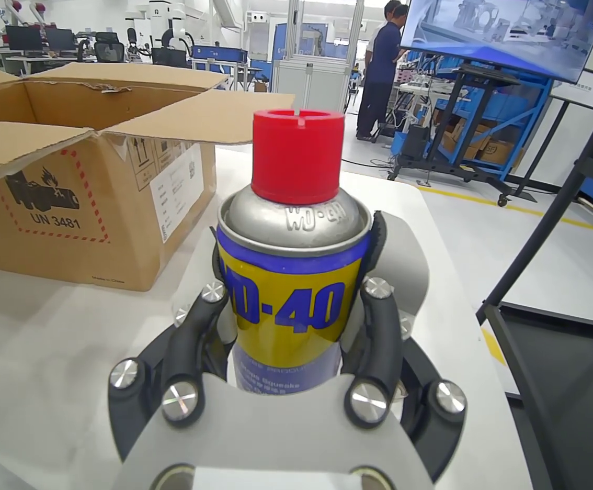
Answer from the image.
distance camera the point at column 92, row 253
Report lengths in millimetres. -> 217 millimetres.
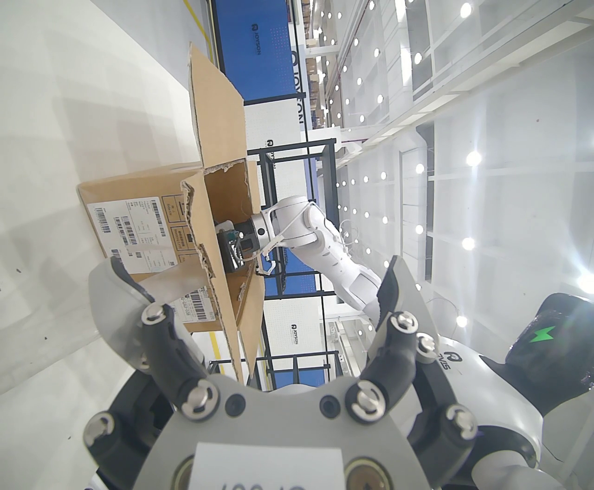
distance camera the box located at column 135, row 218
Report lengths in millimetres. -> 265 millimetres.
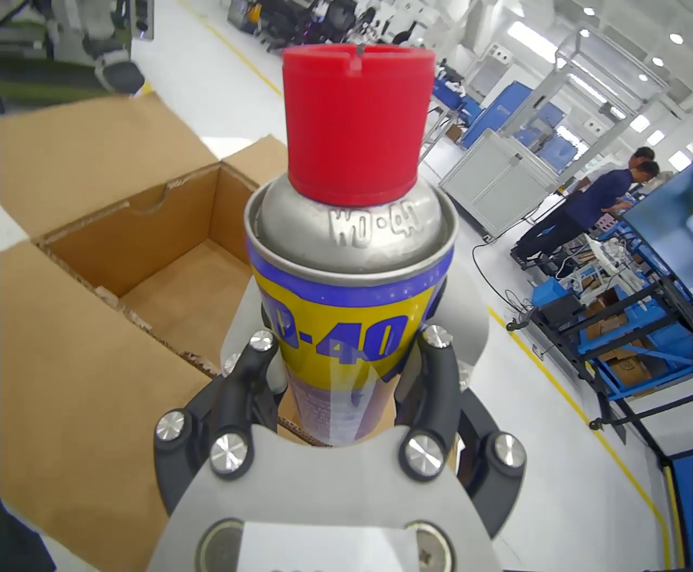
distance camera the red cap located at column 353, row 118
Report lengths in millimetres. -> 51 millimetres.
